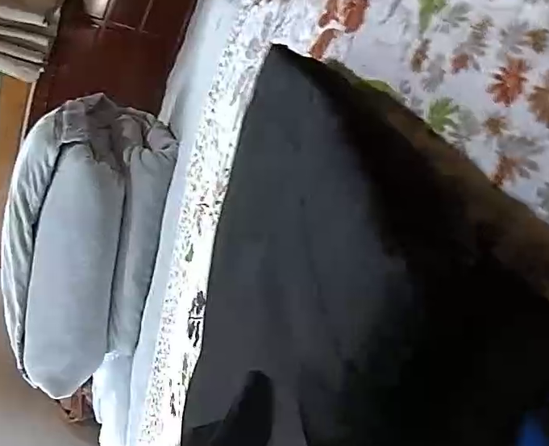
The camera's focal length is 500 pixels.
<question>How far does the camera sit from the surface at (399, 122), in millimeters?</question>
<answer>166 millimeters</answer>
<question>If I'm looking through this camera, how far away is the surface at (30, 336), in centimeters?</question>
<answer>127.9 centimeters</answer>
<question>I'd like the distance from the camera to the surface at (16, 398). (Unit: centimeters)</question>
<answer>237.7 centimeters</answer>
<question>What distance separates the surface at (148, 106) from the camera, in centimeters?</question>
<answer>202.1 centimeters</answer>
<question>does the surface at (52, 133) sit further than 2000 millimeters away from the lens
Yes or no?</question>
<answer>No</answer>
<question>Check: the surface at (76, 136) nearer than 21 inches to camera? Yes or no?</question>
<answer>No</answer>
